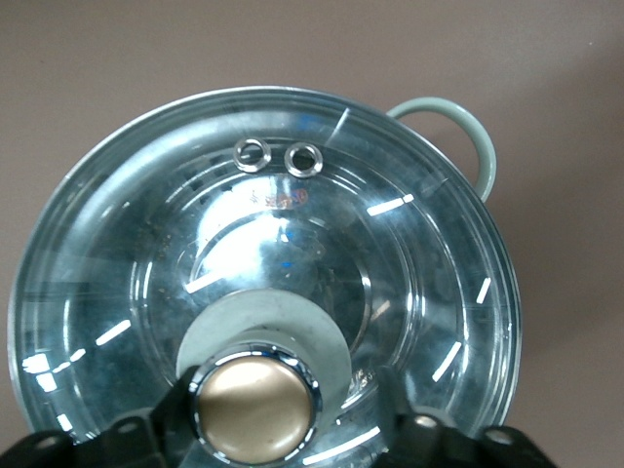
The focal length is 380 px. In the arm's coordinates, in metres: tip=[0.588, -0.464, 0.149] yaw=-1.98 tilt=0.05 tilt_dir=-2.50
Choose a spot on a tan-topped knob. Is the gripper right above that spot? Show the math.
Tan-topped knob: pixel (256, 409)
Going straight down, the gripper lands at: (291, 381)
Gap right in the picture ≈ -0.010 m
Gap up in the picture ≈ 0.011 m (as if seen from straight overhead; perspective puts the point's pixel below the landing spot)
Picture right, in the arm's axes = (cos(yaw), sin(yaw)) = (cos(-1.98), sin(-1.98)) = (-0.398, -0.917)
Picture up, in the arm's axes = (-sin(yaw), cos(yaw)) = (0.917, -0.398)
Move = gap right × picture right + gap up × picture up = -0.010 × (-0.398, -0.917) + 0.011 × (0.917, -0.398) = (0.014, 0.005) m
Target = tip + move = (0.588, -0.464) + (0.014, 0.005) = (0.602, -0.459) m
Length of the move = √(0.014² + 0.005²) = 0.015 m
Lined up (within 0.02 m)? 0.015 < 0.02, so yes
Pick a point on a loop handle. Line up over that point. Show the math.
Loop handle: pixel (469, 129)
Going straight down, the gripper lands at: (291, 381)
Gap right in the picture ≈ 0.108 m
Gap up in the picture ≈ 0.119 m
Picture right, in the arm's axes = (cos(yaw), sin(yaw)) = (cos(-1.98), sin(-1.98)) = (-0.398, -0.917)
Picture up, in the arm's axes = (-sin(yaw), cos(yaw)) = (0.917, -0.398)
Move = gap right × picture right + gap up × picture up = 0.108 × (-0.398, -0.917) + 0.119 × (0.917, -0.398) = (0.066, -0.146) m
Target = tip + move = (0.588, -0.464) + (0.066, -0.146) = (0.654, -0.610) m
Length of the move = √(0.066² + (-0.146)²) = 0.160 m
Lined up already (within 0.02 m)? 0.160 ≥ 0.02, so no
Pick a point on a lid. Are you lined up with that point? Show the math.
Lid: pixel (292, 224)
Going straight down, the gripper lands at: (291, 381)
Gap right in the picture ≈ 0.002 m
Gap up in the picture ≈ 0.065 m
Picture right, in the arm's axes = (cos(yaw), sin(yaw)) = (cos(-1.98), sin(-1.98)) = (-0.398, -0.917)
Picture up, in the arm's axes = (-sin(yaw), cos(yaw)) = (0.917, -0.398)
Move = gap right × picture right + gap up × picture up = 0.002 × (-0.398, -0.917) + 0.065 × (0.917, -0.398) = (0.059, -0.028) m
Target = tip + move = (0.588, -0.464) + (0.059, -0.028) = (0.647, -0.492) m
Length of the move = √(0.059² + (-0.028)²) = 0.065 m
Lined up (within 0.02 m)? 0.065 ≥ 0.02, so no
